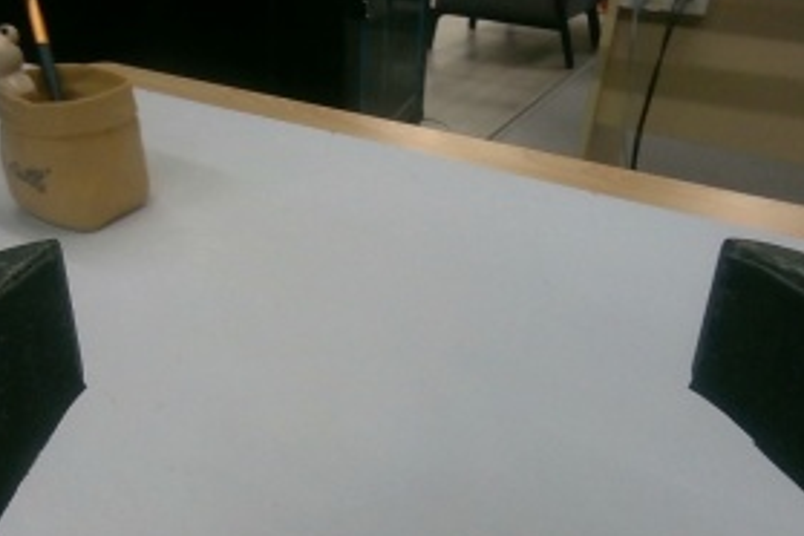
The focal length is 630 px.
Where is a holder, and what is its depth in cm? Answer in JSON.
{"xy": [73, 148], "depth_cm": 33.5}
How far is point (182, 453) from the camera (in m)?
0.23
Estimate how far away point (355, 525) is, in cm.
20.3
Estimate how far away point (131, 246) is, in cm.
35.0
